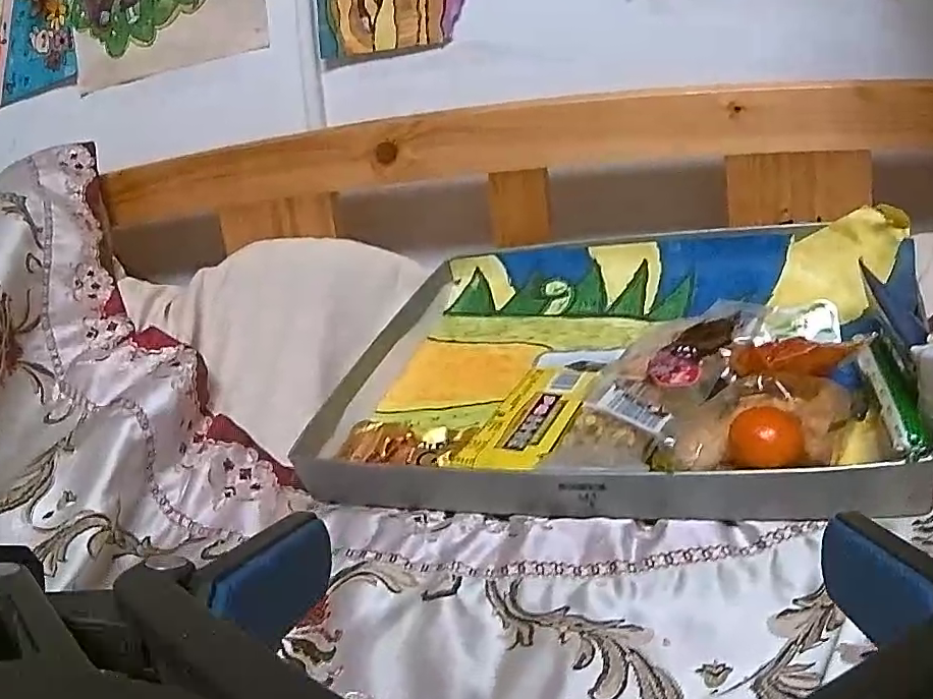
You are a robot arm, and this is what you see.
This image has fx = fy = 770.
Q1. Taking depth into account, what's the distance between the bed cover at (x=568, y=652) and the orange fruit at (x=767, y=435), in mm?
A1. about 126 millimetres

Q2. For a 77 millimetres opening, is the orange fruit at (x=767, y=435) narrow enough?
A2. yes

